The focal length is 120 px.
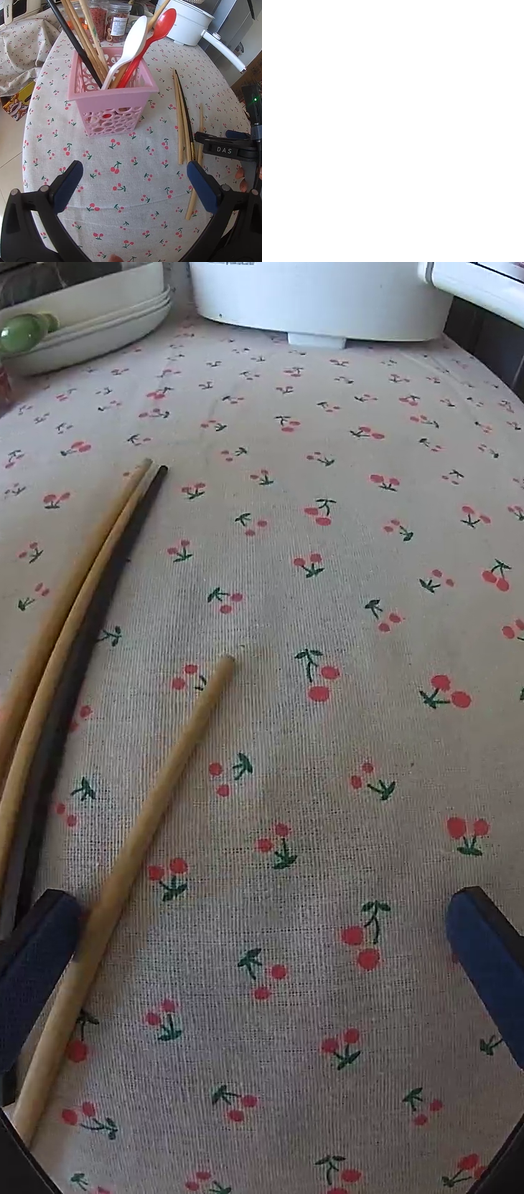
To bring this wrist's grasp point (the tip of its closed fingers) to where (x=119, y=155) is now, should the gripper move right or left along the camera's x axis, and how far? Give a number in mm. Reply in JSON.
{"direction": "left", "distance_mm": 21}

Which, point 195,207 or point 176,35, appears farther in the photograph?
point 176,35

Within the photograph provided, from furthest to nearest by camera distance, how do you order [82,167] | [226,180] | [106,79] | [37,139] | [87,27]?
[87,27] → [226,180] → [37,139] → [106,79] → [82,167]

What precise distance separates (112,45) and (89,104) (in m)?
0.272

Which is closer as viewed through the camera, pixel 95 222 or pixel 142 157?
pixel 95 222

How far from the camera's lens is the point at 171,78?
0.869 feet

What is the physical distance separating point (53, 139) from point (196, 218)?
264 millimetres

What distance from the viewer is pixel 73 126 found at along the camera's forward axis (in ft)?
0.583

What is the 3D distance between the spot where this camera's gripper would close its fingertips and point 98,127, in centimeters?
5.9

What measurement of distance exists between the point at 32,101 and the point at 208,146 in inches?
12.14

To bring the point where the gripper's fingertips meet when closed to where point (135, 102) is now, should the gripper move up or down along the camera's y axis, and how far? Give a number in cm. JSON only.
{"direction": "up", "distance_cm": 5.8}

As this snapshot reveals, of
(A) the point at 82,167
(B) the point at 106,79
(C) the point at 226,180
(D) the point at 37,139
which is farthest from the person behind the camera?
(C) the point at 226,180

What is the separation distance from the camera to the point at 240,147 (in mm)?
110

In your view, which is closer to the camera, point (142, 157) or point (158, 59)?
point (142, 157)

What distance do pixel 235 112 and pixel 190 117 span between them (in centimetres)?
20.3

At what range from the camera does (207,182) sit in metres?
0.069

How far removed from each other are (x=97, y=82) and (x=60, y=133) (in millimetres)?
96

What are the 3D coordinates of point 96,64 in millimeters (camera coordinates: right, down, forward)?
(-40, -75, 123)

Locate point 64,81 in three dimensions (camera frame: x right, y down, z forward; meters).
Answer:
(-0.131, -0.097, 0.205)

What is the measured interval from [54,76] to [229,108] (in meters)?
0.459

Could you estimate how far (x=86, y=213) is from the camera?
0.431 ft

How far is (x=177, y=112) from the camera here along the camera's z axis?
22.4 centimetres

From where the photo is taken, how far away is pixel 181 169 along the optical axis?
0.182 m

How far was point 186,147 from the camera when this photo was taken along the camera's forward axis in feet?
0.639

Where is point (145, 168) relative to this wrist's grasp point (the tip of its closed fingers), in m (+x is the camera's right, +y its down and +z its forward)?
(0.018, 0.024, 0.042)

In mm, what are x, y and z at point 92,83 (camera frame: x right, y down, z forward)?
(-56, -68, 163)

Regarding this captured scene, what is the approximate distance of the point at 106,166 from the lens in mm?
165
